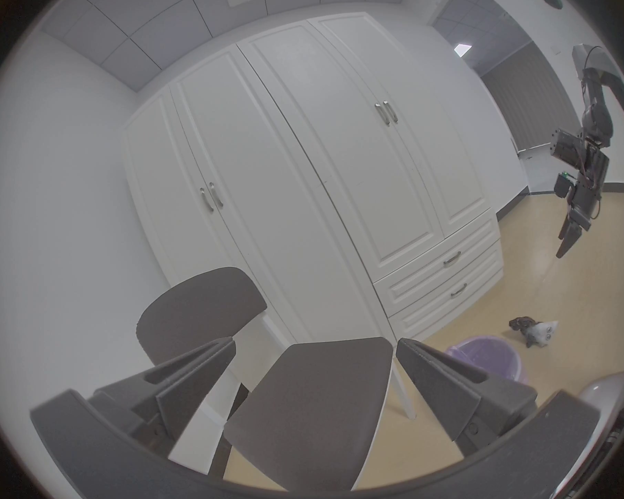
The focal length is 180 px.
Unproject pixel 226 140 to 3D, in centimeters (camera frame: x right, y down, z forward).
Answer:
(-33.8, -43.3, 60.6)

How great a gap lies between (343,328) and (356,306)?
112 millimetres

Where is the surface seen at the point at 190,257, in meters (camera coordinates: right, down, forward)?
(-0.507, 0.029, 0.659)

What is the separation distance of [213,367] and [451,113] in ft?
3.850

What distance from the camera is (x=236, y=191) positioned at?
634 mm

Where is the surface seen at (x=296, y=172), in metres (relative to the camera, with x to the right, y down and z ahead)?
(-0.057, -0.286, 0.634)

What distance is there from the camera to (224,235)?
653 mm

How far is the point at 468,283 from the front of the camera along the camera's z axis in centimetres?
71.8

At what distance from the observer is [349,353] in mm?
414

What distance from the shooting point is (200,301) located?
43.5 centimetres

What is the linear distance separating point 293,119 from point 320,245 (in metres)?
0.508

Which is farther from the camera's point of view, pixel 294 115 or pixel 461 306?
pixel 461 306

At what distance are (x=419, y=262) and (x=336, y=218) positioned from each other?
1.336 ft

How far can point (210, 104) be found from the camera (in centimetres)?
57.9

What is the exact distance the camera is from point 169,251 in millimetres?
652

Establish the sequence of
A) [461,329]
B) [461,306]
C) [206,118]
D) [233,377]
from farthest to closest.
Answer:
[233,377] → [461,306] → [461,329] → [206,118]

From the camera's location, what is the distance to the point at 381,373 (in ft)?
1.020

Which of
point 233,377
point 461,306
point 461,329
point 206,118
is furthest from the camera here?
point 233,377

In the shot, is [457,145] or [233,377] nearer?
[457,145]

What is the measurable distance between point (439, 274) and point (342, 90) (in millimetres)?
904

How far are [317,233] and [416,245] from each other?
0.421 meters

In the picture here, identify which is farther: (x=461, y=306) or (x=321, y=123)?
(x=461, y=306)

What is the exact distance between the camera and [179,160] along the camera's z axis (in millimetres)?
606
